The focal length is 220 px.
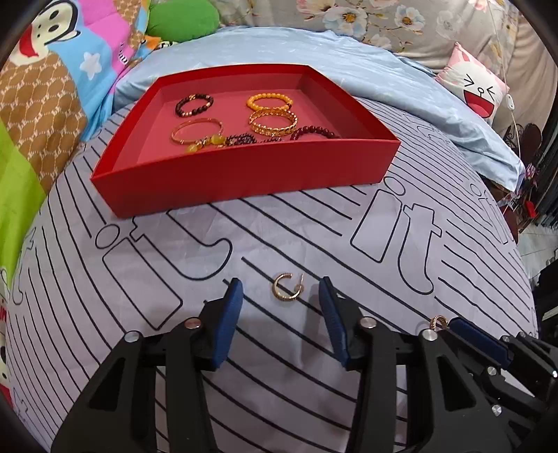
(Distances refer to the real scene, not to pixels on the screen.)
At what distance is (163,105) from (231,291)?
31.3cm

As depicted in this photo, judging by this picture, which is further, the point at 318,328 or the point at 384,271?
the point at 384,271

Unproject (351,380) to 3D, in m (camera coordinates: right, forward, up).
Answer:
(0.043, 0.098, -0.091)

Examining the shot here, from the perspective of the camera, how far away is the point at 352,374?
0.100 metres

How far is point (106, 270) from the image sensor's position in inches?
4.69

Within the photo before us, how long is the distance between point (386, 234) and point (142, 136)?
0.270m

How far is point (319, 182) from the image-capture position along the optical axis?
0.553 ft

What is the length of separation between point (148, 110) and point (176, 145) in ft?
0.269

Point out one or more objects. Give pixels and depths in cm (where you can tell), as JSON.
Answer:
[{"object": "small gold hoop earring", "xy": [286, 286]}, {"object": "thin gold bangle", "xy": [196, 130]}, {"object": "shallow red tray", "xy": [244, 174], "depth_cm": 14.3}]

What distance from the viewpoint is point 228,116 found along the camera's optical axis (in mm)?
238

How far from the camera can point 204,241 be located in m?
0.141

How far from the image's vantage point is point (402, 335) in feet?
0.228

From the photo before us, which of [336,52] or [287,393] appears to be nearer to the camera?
[287,393]

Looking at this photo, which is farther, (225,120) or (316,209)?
(225,120)

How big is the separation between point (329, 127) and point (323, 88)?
6.9 centimetres

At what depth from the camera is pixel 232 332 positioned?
8.9 centimetres

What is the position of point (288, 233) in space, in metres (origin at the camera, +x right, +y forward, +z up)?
(0.007, 0.149, -0.005)

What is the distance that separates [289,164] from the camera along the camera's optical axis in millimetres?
144
